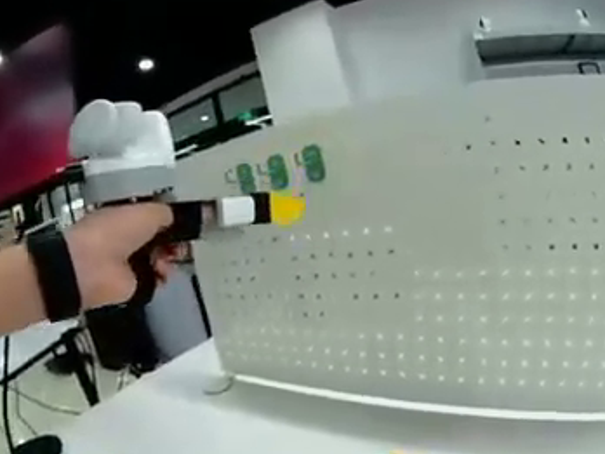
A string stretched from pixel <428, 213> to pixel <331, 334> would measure 20.4 cm.
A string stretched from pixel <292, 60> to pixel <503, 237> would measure 278.1 cm.
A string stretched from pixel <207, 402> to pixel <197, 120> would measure 423.1 cm.
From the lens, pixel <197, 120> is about 426.8 cm away.
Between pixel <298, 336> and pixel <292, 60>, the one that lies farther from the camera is pixel <292, 60>.
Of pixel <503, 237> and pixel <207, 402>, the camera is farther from pixel <207, 402>.
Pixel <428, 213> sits 37.6 cm from the camera.
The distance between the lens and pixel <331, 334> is 46.5 cm.
